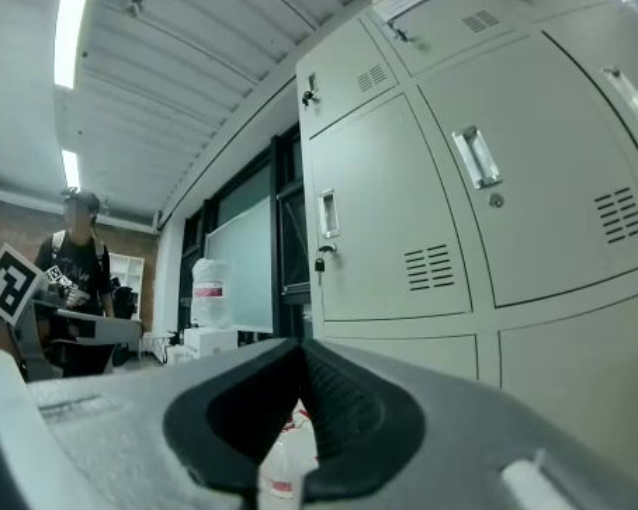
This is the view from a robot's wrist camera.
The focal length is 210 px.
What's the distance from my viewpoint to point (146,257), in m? 3.650
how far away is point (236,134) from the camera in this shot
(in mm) 1914
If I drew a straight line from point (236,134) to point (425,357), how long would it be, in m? 2.384
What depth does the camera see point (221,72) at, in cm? 138.1
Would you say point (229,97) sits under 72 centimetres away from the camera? no
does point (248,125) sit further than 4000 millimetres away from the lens no
